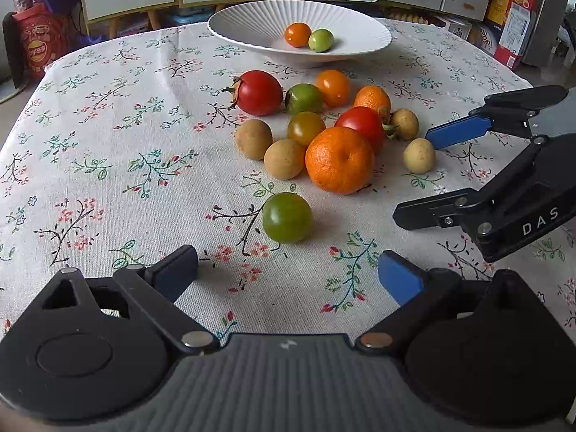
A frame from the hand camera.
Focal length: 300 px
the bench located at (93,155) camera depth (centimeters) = 20.1
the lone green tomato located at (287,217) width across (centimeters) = 2.7
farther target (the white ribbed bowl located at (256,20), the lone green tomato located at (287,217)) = white ribbed bowl
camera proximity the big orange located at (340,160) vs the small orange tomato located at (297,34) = big orange
